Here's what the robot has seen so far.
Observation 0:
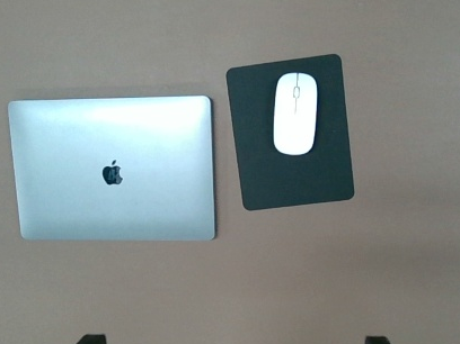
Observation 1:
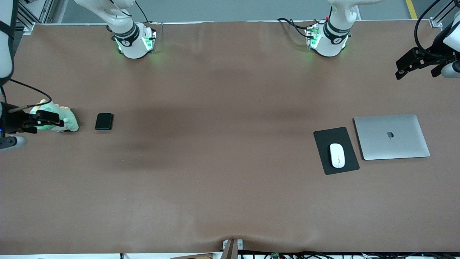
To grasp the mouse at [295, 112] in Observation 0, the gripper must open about 2 inches.
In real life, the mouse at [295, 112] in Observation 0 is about 4 inches long.
